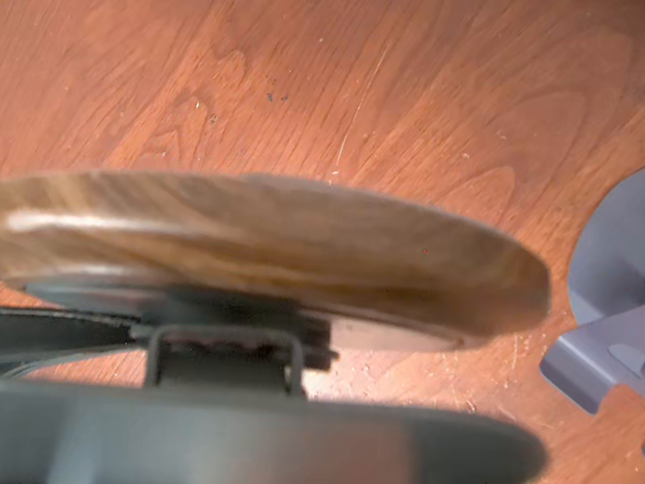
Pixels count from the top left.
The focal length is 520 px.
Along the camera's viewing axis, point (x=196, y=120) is 273 mm out.
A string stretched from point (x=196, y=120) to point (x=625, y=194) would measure 194 mm.
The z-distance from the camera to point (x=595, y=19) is 220 mm.
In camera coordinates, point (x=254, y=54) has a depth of 260 mm.
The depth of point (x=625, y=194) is 226 mm.
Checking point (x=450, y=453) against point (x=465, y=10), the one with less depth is point (x=450, y=453).
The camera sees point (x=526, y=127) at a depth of 232 mm.
